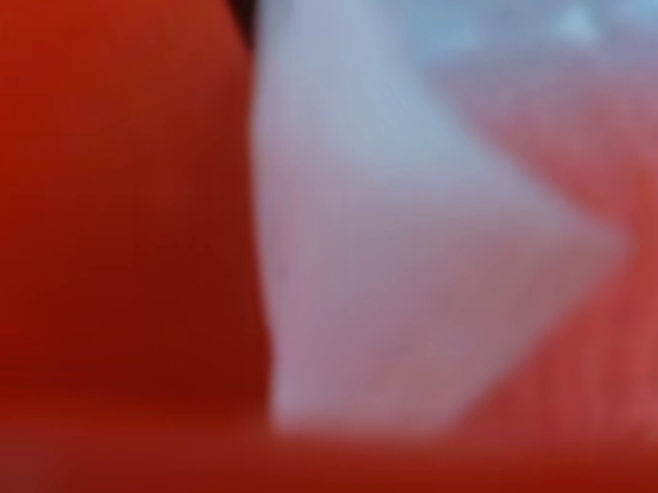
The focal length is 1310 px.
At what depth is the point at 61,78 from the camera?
0.404 ft

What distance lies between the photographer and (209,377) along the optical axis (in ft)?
0.33

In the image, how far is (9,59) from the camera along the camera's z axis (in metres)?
0.12

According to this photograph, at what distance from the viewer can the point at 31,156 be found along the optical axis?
0.12m

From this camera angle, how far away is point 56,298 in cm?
11.2

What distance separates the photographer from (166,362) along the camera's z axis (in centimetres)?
10.6

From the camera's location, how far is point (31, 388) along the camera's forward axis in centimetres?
10.3

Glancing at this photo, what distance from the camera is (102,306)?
11.1 cm

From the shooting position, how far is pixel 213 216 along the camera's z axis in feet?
0.38
